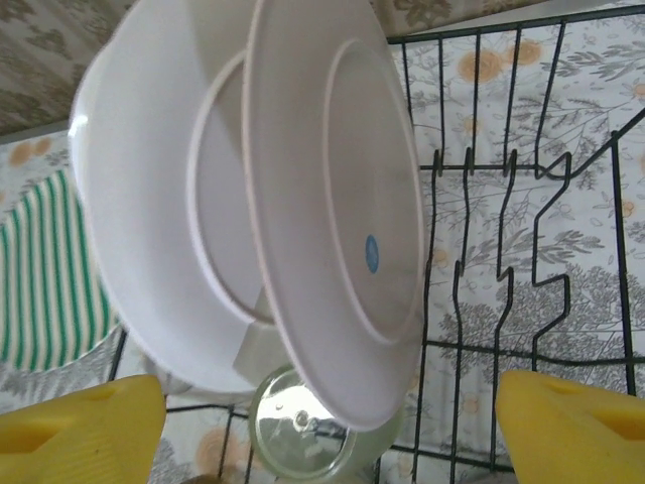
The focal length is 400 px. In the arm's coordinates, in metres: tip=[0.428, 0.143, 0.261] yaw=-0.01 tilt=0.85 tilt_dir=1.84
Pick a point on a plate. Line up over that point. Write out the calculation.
Plate: at (333, 166)
Where the gripper would land: (407, 392)
Error right in the picture ≈ -0.009 m
Error up in the picture ≈ 0.088 m
Picture right, in the arm's axes = (cos(yaw), sin(yaw)) = (cos(-0.01), sin(-0.01)) = (1.000, -0.010)
Picture up, in the arm's axes = (-sin(yaw), cos(yaw)) = (0.010, 1.000)
Move = error right × picture right + error up × picture up = -0.009 × (1.000, -0.010) + 0.088 × (0.010, 1.000) = (-0.008, 0.088) m
Target = tip + move = (0.428, 0.143) + (-0.008, 0.088) = (0.420, 0.231) m
Distance to move = √((-0.008)² + 0.088²) = 0.088 m
Lined up before the move (within 0.02 m)? 0.088 ≥ 0.02, so no
